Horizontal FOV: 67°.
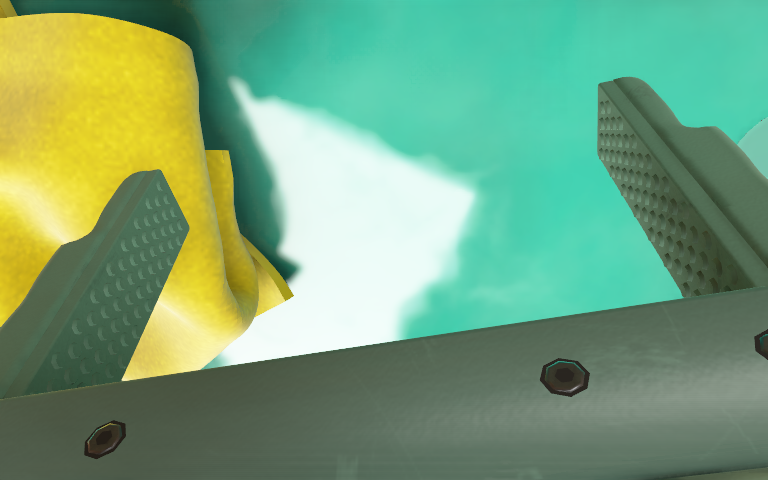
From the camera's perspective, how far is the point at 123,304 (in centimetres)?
12.4

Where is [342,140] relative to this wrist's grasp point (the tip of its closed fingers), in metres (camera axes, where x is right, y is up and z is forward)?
(-0.012, 0.013, 0.046)

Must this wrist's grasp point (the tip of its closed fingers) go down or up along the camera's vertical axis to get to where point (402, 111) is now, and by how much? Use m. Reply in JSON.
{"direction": "up", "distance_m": 0.021}

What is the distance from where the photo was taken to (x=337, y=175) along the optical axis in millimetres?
206

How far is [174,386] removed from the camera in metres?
0.069

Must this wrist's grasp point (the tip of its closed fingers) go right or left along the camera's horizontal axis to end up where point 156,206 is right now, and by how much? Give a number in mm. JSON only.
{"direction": "left", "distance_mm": 55}

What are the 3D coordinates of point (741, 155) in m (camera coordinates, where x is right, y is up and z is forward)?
(0.063, 0.015, 0.103)

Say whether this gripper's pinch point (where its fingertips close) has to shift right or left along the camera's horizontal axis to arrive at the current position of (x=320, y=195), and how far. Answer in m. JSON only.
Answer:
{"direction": "left", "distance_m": 0.021}

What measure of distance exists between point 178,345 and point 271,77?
0.106 metres

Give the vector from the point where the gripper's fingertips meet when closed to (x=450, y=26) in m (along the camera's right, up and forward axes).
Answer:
(0.022, 0.043, 0.022)

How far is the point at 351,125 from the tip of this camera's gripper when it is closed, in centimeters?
4.7

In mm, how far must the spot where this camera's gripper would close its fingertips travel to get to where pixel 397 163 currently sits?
50

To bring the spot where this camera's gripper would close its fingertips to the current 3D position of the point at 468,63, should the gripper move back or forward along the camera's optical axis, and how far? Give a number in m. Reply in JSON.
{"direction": "forward", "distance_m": 0.028}

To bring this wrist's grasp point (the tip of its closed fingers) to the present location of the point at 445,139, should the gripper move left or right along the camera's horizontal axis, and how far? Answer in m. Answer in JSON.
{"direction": "right", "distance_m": 0.022}

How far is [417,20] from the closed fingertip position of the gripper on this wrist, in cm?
5.1

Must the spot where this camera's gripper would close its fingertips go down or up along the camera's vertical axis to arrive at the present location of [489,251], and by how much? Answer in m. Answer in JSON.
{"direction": "down", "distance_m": 0.025}

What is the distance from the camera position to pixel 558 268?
8.72 inches

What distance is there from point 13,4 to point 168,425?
17.3cm

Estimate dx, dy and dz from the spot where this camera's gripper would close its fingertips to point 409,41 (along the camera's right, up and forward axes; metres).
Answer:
(0.009, 0.040, 0.026)

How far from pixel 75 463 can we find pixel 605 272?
0.645 feet
